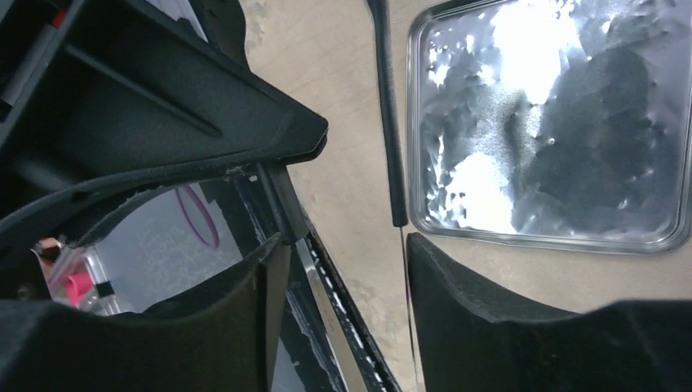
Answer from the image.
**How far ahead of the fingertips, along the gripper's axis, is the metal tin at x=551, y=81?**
It's 0.140 m.

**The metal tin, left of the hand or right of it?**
Pretty sure it's right.

